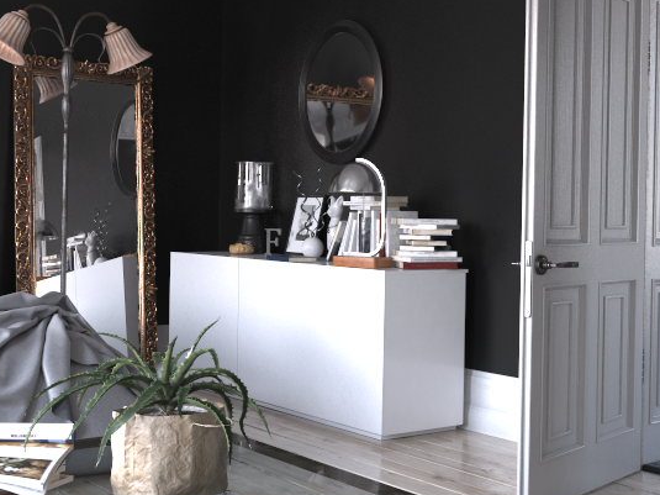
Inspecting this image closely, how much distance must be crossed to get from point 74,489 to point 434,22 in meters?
4.36

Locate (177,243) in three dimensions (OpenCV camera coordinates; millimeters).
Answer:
(-1119, -30, 8166)

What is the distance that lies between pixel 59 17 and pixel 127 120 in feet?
2.71

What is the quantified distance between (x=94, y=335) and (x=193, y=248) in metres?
3.03

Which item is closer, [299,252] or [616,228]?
[616,228]

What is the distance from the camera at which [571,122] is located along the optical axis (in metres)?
4.46

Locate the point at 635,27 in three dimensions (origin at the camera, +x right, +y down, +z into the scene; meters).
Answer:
(1.40, -1.01, 4.89)

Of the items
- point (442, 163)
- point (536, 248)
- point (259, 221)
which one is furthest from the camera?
point (259, 221)

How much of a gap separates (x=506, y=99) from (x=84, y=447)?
3.53m

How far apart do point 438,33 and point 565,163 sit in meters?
2.03

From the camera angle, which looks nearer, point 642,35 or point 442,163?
point 642,35

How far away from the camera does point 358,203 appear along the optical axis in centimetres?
627

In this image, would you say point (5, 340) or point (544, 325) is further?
point (5, 340)

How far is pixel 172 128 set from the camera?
8106mm

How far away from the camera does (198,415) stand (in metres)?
2.32

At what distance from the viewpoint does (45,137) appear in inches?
295

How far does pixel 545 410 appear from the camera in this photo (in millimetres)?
4367

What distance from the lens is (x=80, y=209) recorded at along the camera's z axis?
7.62 metres

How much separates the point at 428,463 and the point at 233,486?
2.82m

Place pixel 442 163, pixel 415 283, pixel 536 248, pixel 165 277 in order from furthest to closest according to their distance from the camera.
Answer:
pixel 165 277 > pixel 442 163 > pixel 415 283 > pixel 536 248

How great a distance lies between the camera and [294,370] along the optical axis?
628 centimetres

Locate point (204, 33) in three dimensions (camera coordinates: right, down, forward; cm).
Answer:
(-94, -160, 822)

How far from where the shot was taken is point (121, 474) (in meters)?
2.32
